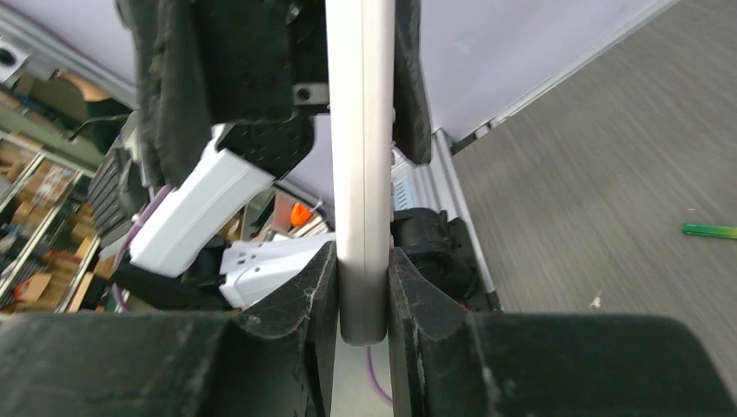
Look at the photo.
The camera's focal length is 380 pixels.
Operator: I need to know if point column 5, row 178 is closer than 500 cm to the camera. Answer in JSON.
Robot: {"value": true}
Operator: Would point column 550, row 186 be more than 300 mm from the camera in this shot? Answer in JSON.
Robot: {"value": true}
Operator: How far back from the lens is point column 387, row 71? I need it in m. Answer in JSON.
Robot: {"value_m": 0.10}
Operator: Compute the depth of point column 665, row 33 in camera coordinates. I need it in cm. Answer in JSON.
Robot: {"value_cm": 47}
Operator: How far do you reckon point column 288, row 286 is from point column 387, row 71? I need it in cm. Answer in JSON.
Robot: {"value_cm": 6}
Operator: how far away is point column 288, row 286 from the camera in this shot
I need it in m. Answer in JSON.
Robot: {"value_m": 0.10}
